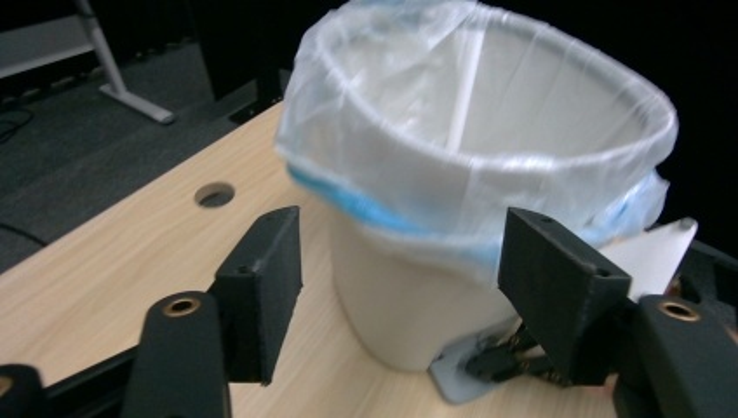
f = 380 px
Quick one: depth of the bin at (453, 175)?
around 160 mm
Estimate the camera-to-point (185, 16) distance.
around 2217 mm
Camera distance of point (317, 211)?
around 469 mm
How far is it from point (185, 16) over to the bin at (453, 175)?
around 2600 mm
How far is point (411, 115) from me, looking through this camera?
around 349 mm
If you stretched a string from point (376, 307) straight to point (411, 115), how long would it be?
around 175 mm
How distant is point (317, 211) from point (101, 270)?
around 237 mm
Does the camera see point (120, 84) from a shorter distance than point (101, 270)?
no
